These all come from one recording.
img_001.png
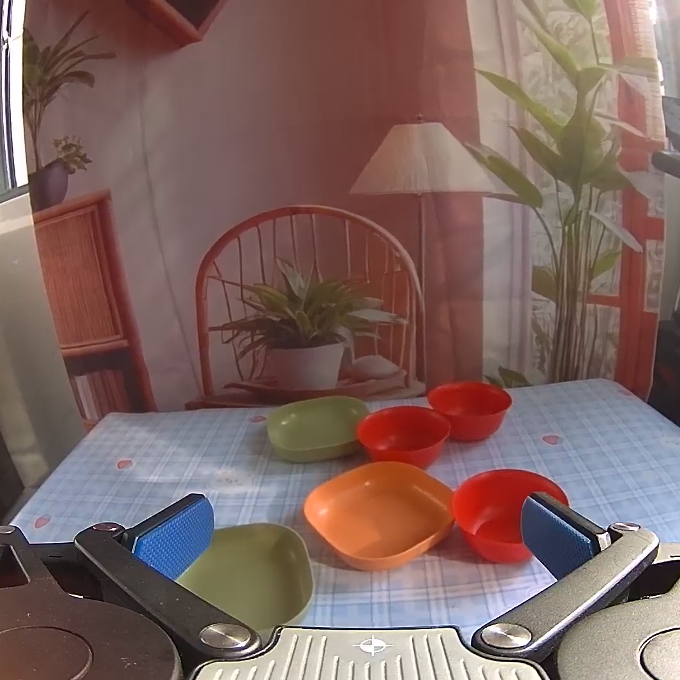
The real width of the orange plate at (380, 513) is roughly 141 mm.
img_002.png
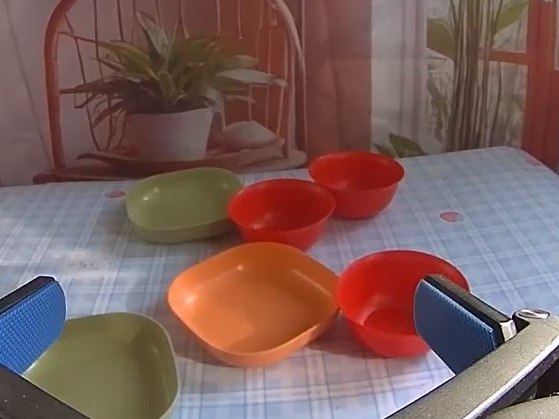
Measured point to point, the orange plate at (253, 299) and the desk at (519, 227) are 324 mm apart.
